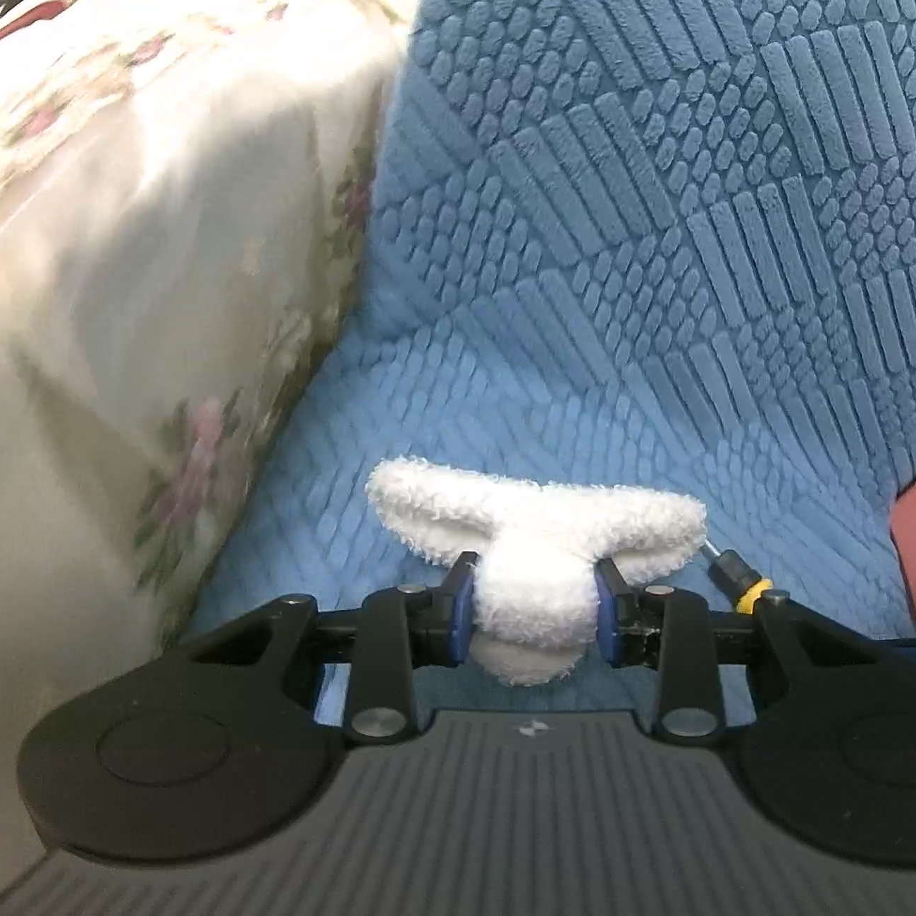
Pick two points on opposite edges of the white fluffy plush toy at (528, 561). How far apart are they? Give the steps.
Physical span ≈ 5.7 cm
Edge pixels: (513, 683), (539, 485)
Apparent span = √((539 − 513)² + (683 − 485)²) = 200 px
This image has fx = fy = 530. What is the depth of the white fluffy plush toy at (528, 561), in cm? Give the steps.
Distance = focal length × physical span ÷ apparent span = 530 × 5.7 ÷ 200 = 15.1 cm
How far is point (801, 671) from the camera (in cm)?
6.8
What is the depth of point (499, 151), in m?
0.190
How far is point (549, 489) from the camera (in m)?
0.149
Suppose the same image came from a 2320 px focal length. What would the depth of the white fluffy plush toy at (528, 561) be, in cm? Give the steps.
Distance = focal length × physical span ÷ apparent span = 2320 × 5.7 ÷ 200 = 66.1 cm
